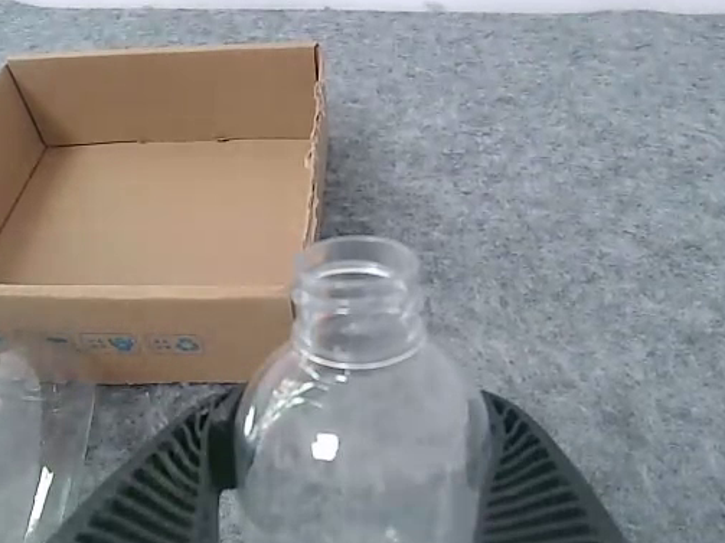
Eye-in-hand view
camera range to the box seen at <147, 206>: 35.3 cm
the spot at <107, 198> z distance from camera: 36.0 cm
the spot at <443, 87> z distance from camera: 41.1 cm
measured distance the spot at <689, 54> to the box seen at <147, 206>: 34.4 cm
